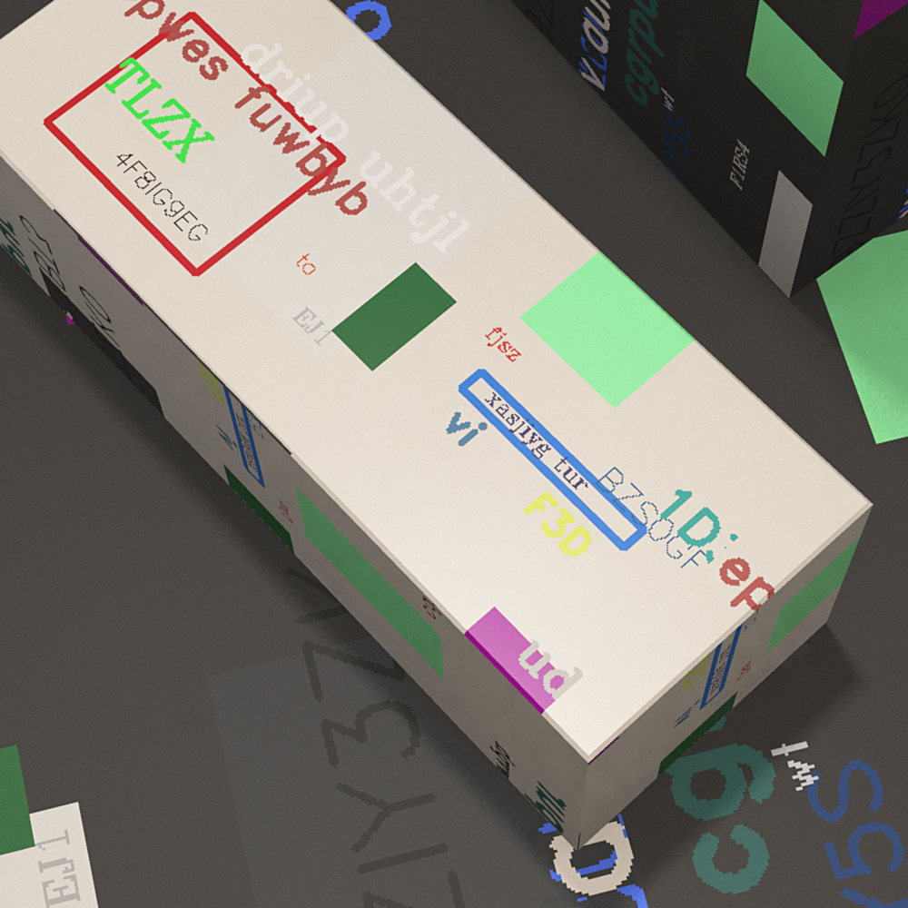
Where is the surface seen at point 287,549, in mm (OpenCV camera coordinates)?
(-36, 21, 483)

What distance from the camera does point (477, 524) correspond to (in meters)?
0.413

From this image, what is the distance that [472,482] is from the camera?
417mm

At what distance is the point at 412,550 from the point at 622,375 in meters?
0.053

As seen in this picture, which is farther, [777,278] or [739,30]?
[777,278]

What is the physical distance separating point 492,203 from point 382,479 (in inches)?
2.46

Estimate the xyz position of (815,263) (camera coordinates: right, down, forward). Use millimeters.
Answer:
(80, -42, 498)

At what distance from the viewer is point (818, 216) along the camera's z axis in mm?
475

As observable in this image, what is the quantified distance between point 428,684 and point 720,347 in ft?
0.342

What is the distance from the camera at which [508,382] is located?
0.425 meters

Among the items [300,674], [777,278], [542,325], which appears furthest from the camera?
[777,278]

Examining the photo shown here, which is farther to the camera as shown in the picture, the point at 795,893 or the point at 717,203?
the point at 717,203

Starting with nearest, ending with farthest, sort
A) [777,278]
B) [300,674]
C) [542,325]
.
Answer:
[542,325]
[300,674]
[777,278]

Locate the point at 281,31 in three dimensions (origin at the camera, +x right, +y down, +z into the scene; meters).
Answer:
(-0.035, -0.086, 0.458)

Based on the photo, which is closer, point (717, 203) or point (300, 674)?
point (300, 674)

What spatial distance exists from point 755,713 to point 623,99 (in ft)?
0.481

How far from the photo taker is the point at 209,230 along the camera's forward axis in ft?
1.442

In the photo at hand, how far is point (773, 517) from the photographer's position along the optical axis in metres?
0.413

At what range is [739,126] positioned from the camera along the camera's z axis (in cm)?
47.4

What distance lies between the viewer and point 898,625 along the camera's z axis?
1.554 ft

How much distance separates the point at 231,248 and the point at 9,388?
8.7cm

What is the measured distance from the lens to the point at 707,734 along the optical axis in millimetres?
465

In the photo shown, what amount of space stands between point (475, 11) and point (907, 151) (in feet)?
0.384
